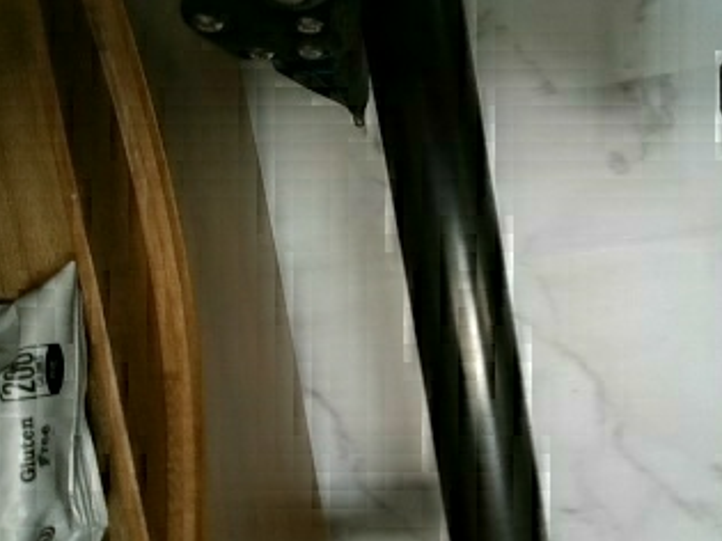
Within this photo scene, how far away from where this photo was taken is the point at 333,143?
8.90 inches

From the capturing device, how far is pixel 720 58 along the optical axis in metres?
0.21

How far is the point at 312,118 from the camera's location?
22.6cm

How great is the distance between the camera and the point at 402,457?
23.3 cm

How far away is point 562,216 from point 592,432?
7.1cm

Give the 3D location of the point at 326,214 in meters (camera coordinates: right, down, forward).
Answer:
(-0.011, -0.018, 0.228)

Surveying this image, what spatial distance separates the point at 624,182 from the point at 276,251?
4.45 inches

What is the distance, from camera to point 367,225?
22.8 cm

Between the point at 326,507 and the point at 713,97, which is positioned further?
the point at 326,507

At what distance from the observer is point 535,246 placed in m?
0.22

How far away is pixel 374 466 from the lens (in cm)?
23.4

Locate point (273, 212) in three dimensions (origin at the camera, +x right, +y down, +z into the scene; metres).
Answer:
(-0.028, -0.019, 0.229)

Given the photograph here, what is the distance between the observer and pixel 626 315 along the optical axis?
0.22m

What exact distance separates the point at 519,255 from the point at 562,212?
19 mm

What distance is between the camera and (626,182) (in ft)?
0.72

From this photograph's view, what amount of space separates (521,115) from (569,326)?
6.9 centimetres

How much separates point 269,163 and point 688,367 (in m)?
0.15

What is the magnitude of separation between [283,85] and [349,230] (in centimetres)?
5.0

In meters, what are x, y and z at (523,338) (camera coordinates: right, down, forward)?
(0.053, 0.022, 0.226)
